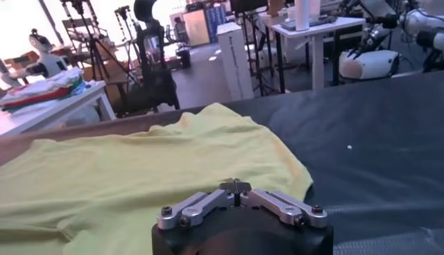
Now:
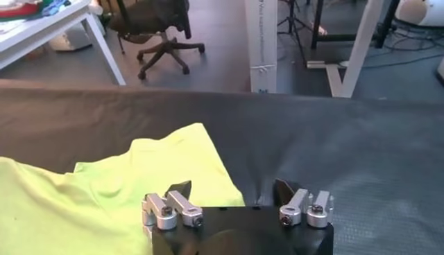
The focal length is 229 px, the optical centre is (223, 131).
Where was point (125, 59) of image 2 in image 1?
hidden
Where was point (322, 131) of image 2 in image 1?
[290, 105]
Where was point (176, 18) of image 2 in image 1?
[166, 96]
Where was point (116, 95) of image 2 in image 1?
[152, 117]
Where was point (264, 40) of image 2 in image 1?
[243, 94]
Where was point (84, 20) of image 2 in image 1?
[99, 98]
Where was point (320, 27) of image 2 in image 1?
[286, 90]
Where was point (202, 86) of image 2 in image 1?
hidden
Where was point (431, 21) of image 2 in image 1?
[368, 75]
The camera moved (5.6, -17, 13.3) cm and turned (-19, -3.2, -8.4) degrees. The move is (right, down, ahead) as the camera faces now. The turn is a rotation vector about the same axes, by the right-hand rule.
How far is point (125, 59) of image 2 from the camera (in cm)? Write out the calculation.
Same point in image 1: hidden, so can't triangulate
Depth ~ 216.3 cm
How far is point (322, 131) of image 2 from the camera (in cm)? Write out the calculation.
Same point in image 1: (290, 105)
Lens distortion: small
With the camera's turn undone = (290, 105) rotated by (19, 3.2, 8.4) degrees = (321, 34)
Parallax in y = 34 - 131 = -97 px
Pixels from centre = 34 - 131 = -97 px
Depth = (focal length * move down - pixels from centre * move ahead) / parallax = (229 * (-17) - (-97) * 13.3) / (-97) = (-3893 - (-1290.1)) / (-97) = -2602.9 / (-97) = 26.8 cm
